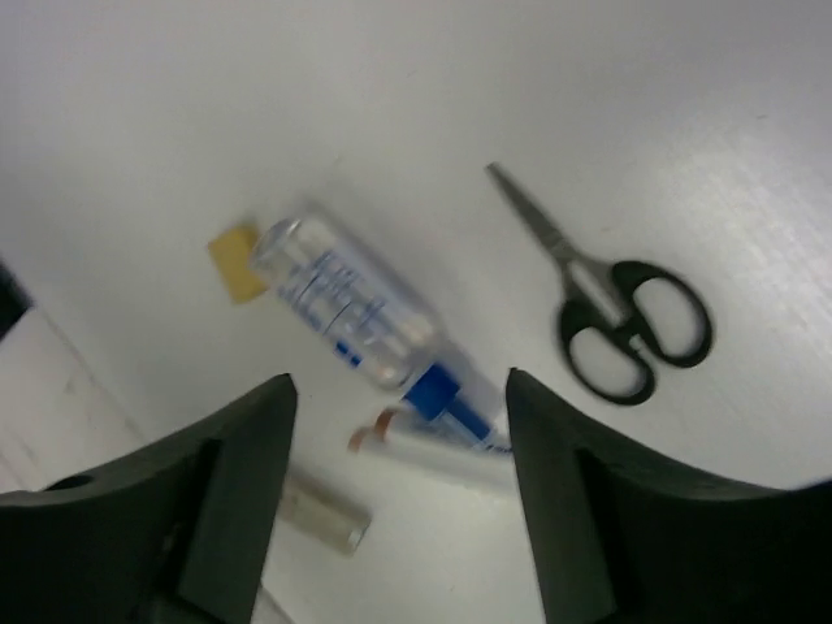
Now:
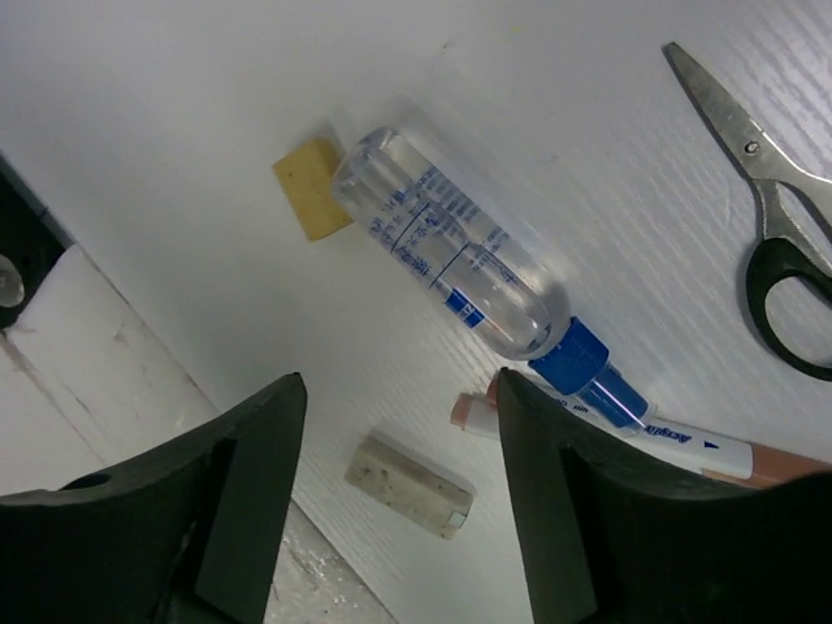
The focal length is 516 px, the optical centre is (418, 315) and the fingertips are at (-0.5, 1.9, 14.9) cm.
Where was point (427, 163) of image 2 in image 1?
[325, 244]
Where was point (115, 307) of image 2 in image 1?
[67, 362]
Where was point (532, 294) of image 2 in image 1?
[405, 342]
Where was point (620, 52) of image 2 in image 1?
[461, 167]
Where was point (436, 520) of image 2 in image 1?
[338, 539]
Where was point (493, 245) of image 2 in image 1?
[377, 304]
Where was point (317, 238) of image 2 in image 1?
[240, 302]
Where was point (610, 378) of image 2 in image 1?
[459, 408]
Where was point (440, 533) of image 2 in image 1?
[342, 550]
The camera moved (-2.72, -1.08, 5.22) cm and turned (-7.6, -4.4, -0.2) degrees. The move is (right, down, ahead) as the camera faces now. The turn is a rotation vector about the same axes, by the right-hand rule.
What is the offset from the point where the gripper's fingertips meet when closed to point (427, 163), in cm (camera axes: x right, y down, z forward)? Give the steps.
In image 1: (325, 244)
Lens distortion: small
With the camera's turn undone = (325, 244) rotated by (7.6, 4.4, 0.2) degrees = (364, 173)
Disparity in x = 364 - 427 = -63 px
Pixels from centre = 364 - 418 = -54 px
Depth = (focal length × move right - pixels from centre × move ahead) / disparity = (516 × (-2.72) - (-54) × 5.22) / (-63) = (-1403.52 - (-281.88)) / (-63) = -1121.64 / (-63) = 17.8 cm
Right of the camera = (x - centre x) × depth / focal length = (427 - 418) × 17.8 / 516 = 0.3 cm
Down from the camera = (y - centre y) × depth / focal length = (163 - 315) × 17.8 / 516 = -5.2 cm
From the fingertips = (right, down, depth) - fingertips = (0.3, -5.2, 17.8) - (-0.5, 1.9, 14.9) = (0.8, -7.1, 2.9) cm
Would closing now pinch that exact spot? no
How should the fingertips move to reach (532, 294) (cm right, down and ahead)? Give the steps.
In image 1: (405, 342)
Lens distortion: small
With the camera's turn undone = (405, 342) rotated by (7.6, 4.4, 0.2) degrees = (445, 273)
Disparity in x = 445 - 532 = -87 px
Pixels from centre = 445 - 418 = 27 px
Depth = (focal length × move right - pixels from centre × move ahead) / disparity = (516 × (-2.72) - 27 × 5.22) / (-87) = (-1403.52 - 140.94) / (-87) = -1544.46 / (-87) = 17.8 cm
Right of the camera = (x - centre x) × depth / focal length = (532 - 418) × 17.8 / 516 = 3.9 cm
Down from the camera = (y - centre y) × depth / focal length = (294 - 315) × 17.8 / 516 = -0.7 cm
From the fingertips = (right, down, depth) - fingertips = (3.9, -0.7, 17.8) - (-0.5, 1.9, 14.9) = (4.4, -2.6, 2.9) cm
Would closing now pinch that exact spot? no
